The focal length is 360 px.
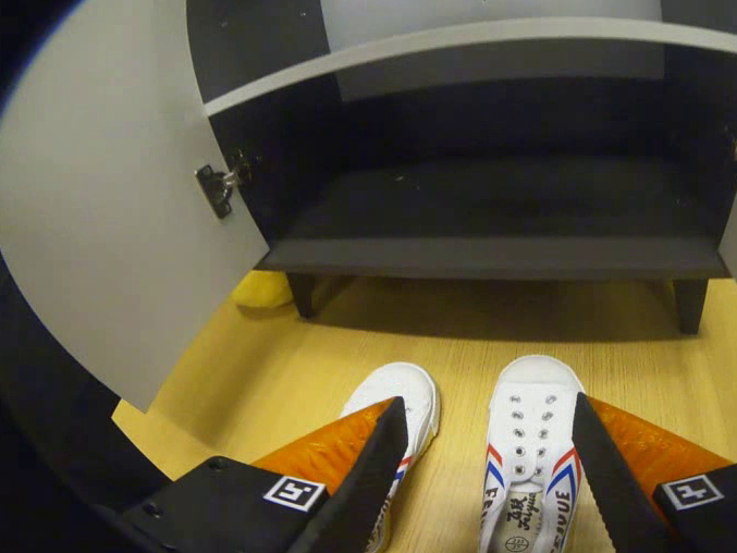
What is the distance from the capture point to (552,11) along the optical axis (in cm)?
27.8

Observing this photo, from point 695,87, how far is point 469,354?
386 millimetres

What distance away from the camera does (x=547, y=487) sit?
16.2 centimetres

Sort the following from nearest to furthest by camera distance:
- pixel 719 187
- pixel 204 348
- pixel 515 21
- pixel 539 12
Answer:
pixel 515 21, pixel 719 187, pixel 539 12, pixel 204 348

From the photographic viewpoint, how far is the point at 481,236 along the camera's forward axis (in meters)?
0.284

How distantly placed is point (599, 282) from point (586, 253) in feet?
0.469

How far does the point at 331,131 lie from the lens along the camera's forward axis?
48.8 centimetres

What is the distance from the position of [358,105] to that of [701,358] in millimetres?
605

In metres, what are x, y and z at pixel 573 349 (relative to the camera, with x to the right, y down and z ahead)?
(0.188, 0.084, 0.280)

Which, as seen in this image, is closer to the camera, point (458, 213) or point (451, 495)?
point (451, 495)

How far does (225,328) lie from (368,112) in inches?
17.05

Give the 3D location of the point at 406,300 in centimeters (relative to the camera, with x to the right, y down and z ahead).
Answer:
(4.5, 3.3, 41.7)

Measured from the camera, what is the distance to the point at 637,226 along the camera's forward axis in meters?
0.223

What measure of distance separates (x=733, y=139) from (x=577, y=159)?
0.785ft

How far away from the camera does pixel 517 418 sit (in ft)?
0.722

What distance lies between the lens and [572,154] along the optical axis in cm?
36.6

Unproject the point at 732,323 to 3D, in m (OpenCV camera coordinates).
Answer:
(0.359, 0.067, 0.205)

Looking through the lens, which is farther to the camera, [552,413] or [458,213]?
[458,213]

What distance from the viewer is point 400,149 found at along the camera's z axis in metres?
0.521

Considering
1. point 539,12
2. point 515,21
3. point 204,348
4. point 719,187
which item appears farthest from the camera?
point 204,348

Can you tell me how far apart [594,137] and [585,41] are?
0.533ft

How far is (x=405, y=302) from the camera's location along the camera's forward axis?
0.418 m

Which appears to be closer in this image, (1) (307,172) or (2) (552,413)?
(2) (552,413)
